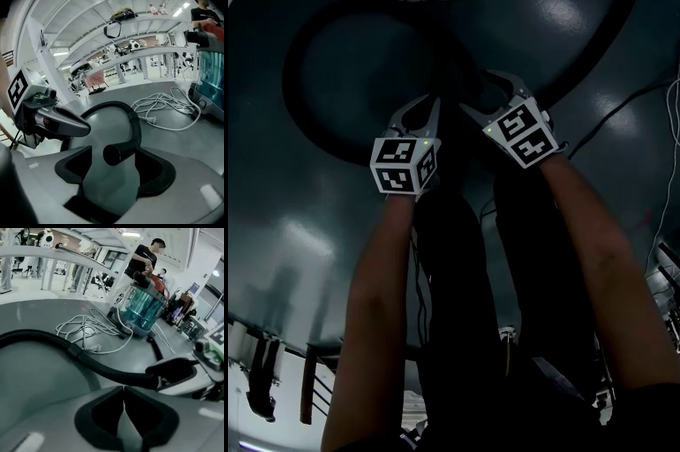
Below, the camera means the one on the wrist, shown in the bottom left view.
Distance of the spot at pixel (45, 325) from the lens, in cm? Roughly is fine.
35 cm.
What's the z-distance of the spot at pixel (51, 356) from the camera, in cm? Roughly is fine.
26 cm.
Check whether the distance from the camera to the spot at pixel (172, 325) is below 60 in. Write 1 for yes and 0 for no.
0
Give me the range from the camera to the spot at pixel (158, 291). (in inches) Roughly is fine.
17 in.
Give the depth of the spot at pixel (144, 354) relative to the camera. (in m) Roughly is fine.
0.51 m.
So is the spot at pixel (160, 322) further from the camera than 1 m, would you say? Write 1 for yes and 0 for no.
1
